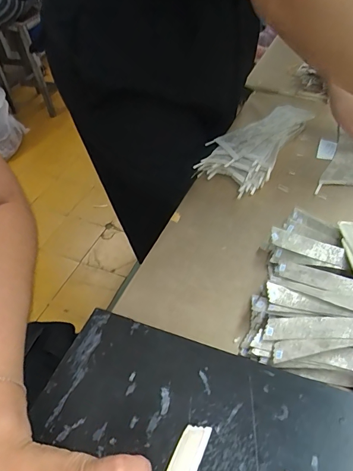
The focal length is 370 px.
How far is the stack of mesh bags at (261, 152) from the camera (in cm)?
54.0
